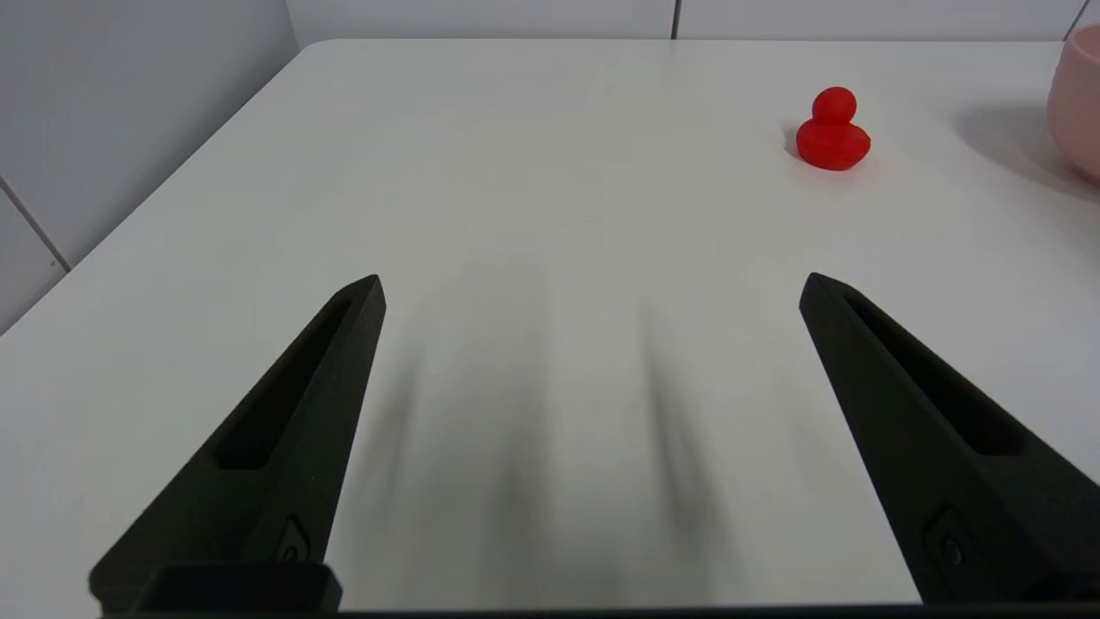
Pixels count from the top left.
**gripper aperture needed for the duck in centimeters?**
4.3 cm

